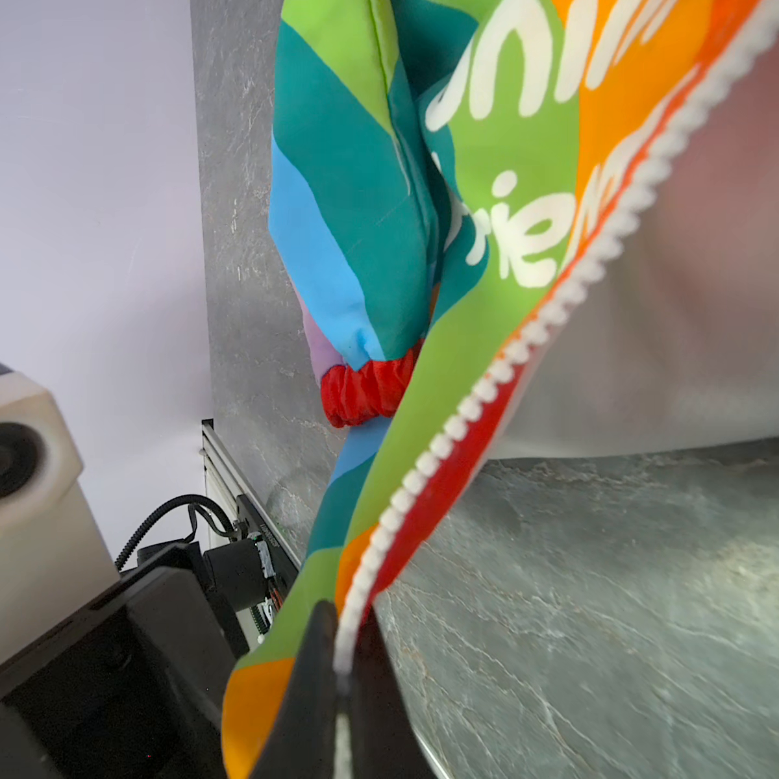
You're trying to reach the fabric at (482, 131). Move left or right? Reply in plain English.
It's right for the fabric at (482, 131).
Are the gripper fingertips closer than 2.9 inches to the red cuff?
no
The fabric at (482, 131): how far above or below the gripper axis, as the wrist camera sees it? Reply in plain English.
Go 3.5 inches up.
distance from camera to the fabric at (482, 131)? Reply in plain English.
About 4.8 inches from the camera.
